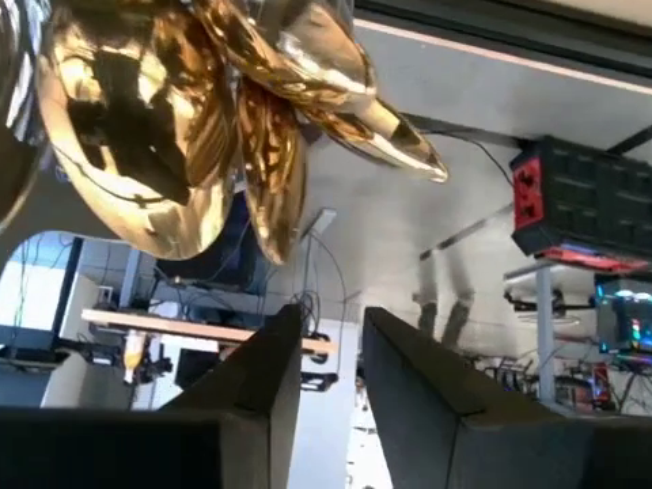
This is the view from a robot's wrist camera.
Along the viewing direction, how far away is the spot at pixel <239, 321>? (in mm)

Approximately 2452 millimetres.

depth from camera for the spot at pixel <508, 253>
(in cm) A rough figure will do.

Approximately 276 centimetres.

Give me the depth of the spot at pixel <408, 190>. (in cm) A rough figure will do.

Approximately 206 centimetres.

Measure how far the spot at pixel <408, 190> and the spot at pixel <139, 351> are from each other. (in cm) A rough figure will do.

Approximately 149 centimetres.

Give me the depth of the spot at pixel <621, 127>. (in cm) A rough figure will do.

Approximately 147 centimetres.

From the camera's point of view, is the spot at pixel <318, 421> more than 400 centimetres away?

Yes.

